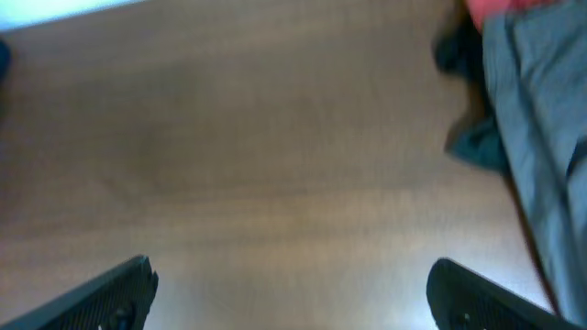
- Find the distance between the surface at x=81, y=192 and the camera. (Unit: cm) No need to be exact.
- approx. 52 centimeters
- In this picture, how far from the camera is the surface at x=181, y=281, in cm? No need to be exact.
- approx. 46 centimeters
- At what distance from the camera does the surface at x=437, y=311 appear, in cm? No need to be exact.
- approx. 9 centimeters
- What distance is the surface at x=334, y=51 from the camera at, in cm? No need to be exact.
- approx. 49 centimeters
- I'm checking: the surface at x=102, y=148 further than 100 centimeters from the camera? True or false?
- false
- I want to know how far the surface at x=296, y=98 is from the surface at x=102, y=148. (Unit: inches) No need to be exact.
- approx. 14 inches
